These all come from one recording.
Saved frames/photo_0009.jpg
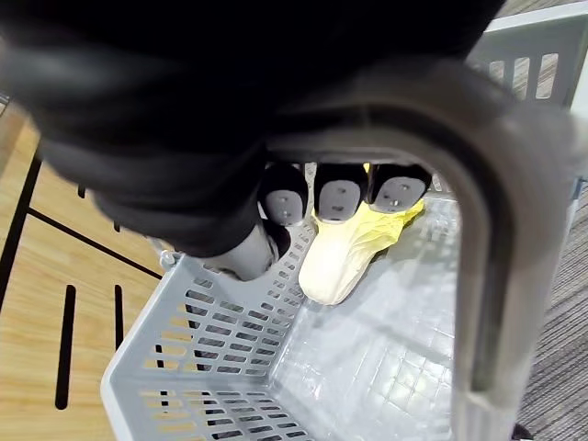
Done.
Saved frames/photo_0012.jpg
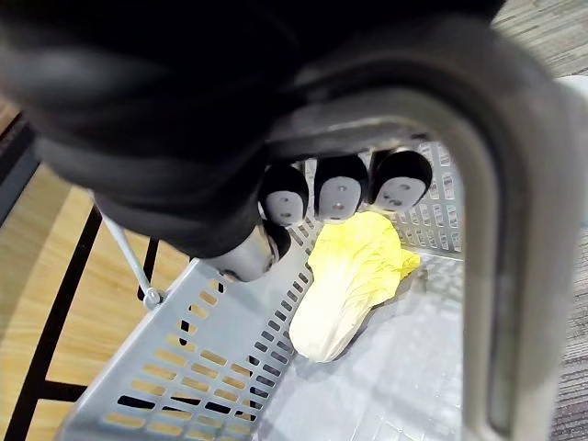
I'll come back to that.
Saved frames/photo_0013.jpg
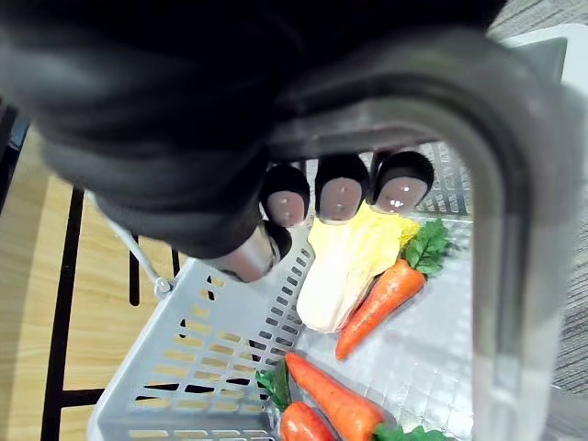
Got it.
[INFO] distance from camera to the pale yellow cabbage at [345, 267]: 29.5 cm
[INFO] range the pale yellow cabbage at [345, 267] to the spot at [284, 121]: 25.1 cm
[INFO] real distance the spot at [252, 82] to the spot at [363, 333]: 28.4 cm
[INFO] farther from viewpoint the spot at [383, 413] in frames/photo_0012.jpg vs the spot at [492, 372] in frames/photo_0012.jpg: the spot at [383, 413] in frames/photo_0012.jpg
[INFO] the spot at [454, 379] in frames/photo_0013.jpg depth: 25.1 cm
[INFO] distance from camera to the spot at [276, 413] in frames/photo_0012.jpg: 27.1 cm
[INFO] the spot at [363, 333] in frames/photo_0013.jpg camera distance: 28.6 cm
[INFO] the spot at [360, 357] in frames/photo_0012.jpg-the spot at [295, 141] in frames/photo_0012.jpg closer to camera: the spot at [295, 141] in frames/photo_0012.jpg
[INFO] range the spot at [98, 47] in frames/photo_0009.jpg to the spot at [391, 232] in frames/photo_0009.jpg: 32.0 cm
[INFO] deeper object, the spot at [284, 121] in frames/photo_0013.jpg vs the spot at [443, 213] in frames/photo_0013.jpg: the spot at [443, 213] in frames/photo_0013.jpg
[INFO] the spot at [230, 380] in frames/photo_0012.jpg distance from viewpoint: 23.4 cm
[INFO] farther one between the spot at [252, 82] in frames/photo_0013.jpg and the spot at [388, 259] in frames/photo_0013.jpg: the spot at [388, 259] in frames/photo_0013.jpg
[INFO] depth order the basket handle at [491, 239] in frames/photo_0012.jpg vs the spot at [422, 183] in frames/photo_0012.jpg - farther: the spot at [422, 183] in frames/photo_0012.jpg
